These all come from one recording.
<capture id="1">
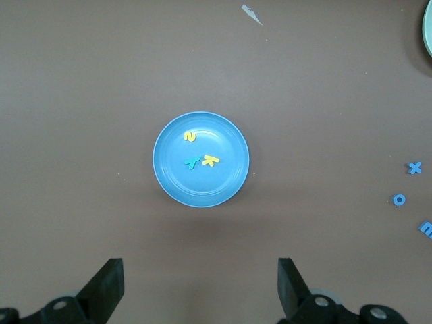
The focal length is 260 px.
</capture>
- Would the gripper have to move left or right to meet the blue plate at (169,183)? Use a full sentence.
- To line up with the blue plate at (169,183), the gripper must shift left.
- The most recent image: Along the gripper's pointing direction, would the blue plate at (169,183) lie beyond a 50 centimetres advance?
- No.
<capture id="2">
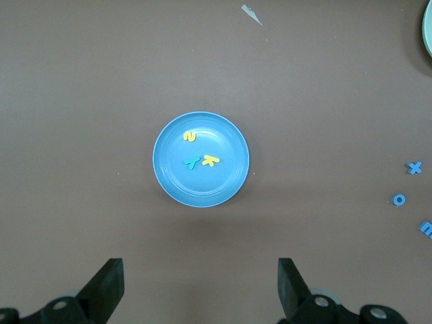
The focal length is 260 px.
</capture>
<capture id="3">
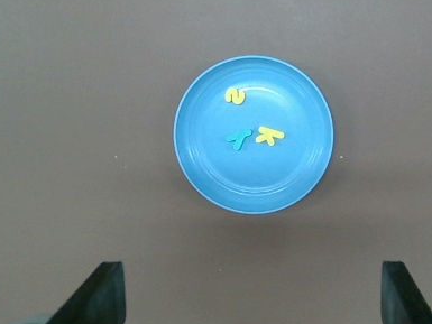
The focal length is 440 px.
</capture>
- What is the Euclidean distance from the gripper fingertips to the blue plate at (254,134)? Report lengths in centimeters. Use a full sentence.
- The straight-line distance between the gripper tips and the blue plate at (254,134) is 39.2 centimetres.
